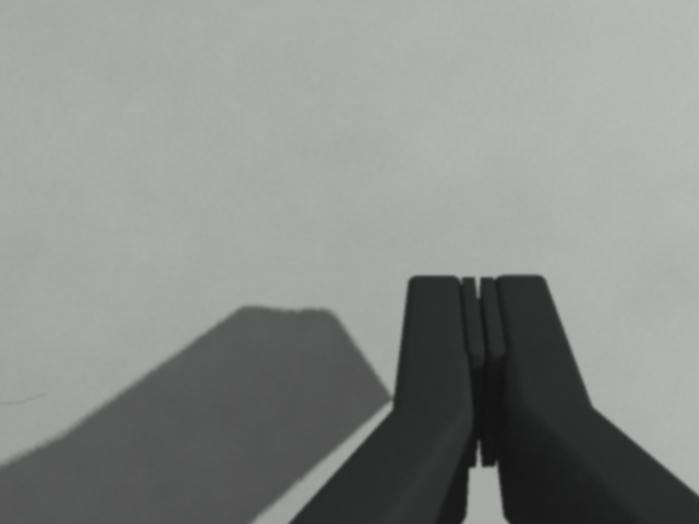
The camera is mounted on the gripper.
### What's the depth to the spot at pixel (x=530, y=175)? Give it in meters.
Its depth is about 0.14m.

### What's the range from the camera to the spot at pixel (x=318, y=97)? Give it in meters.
The spot at pixel (x=318, y=97) sits about 0.14m away.

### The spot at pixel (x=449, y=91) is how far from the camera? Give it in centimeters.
It's 14cm away.

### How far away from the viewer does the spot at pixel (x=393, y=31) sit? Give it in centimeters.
I'd say 14cm.

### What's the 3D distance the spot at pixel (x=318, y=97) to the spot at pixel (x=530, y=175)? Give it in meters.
That's roughly 0.04m.

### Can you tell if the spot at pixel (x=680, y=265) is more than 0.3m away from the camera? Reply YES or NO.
NO

